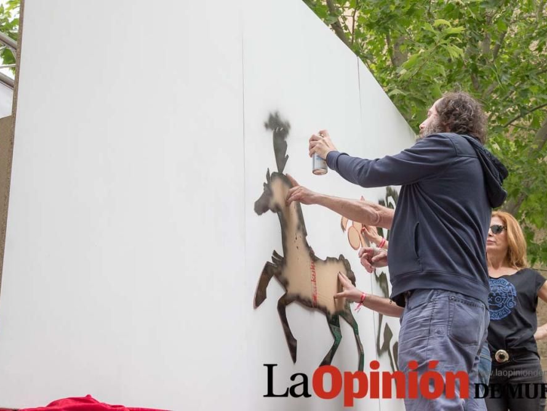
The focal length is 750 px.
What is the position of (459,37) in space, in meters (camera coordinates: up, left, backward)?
(1.46, -1.61, -6.48)

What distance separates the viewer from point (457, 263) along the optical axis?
2519mm

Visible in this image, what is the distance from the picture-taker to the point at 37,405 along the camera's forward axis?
5.66ft

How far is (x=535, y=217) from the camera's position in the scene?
7.70m

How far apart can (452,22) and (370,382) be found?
4.18m

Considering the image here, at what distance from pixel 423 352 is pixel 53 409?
1251mm

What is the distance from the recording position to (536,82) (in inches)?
286

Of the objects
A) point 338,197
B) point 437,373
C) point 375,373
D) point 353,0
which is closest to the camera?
point 437,373

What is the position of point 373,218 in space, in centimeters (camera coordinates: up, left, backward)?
(-5, -42, -312)

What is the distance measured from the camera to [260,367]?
2.63 meters

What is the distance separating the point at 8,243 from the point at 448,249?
1.44m

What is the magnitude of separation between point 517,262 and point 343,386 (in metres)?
1.19

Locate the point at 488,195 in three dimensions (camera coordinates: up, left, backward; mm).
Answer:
(36, -782, -2710)

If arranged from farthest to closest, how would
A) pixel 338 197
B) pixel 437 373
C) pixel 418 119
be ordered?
1. pixel 418 119
2. pixel 338 197
3. pixel 437 373

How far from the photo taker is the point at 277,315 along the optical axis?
2.80 meters

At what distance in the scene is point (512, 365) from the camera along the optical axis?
3493 millimetres

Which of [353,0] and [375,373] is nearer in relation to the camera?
[375,373]

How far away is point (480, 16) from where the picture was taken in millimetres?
6772

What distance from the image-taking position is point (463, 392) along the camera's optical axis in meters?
2.45

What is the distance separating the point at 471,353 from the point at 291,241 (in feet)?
2.81

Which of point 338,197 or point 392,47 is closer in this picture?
point 338,197

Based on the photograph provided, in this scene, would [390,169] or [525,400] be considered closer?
[390,169]

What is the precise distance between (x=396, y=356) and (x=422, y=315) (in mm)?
1832
